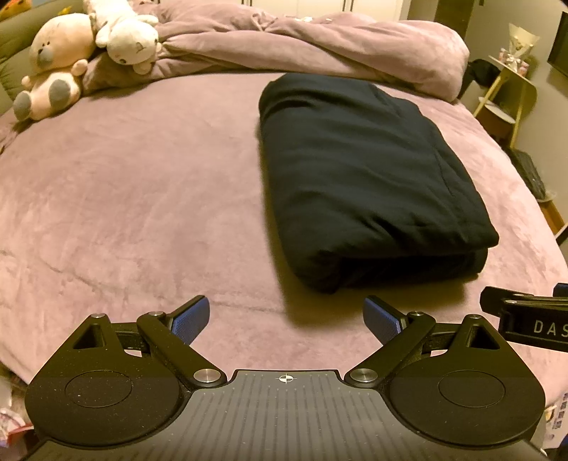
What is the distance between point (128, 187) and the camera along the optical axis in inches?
14.34

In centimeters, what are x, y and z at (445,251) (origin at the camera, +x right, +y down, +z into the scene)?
(14.9, 1.8, 21.4)

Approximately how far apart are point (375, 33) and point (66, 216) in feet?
2.978

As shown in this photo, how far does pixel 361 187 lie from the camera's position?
0.755ft

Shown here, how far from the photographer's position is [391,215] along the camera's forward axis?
0.674 ft

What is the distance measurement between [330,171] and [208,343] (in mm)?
206

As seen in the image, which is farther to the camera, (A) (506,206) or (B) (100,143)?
(B) (100,143)

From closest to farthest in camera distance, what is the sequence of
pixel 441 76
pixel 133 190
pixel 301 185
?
pixel 301 185
pixel 133 190
pixel 441 76

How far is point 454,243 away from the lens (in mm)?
207

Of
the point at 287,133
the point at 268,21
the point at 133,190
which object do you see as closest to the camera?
the point at 287,133

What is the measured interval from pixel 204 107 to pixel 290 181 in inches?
16.05

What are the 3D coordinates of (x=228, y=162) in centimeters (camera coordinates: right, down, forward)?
(-8.8, -11.0, 40.3)

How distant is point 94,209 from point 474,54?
3.355 metres

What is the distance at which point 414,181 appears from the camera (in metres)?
0.231

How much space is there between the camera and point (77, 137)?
0.478 metres

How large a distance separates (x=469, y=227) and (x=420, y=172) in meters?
0.074

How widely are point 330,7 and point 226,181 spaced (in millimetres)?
2121

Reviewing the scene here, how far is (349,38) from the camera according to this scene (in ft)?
2.036

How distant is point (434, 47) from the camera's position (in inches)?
22.26

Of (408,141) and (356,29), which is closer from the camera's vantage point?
(408,141)

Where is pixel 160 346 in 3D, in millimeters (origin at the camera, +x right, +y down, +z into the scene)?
(-40, 36, 73)

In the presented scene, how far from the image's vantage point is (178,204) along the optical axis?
0.345 metres

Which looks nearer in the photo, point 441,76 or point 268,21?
point 441,76
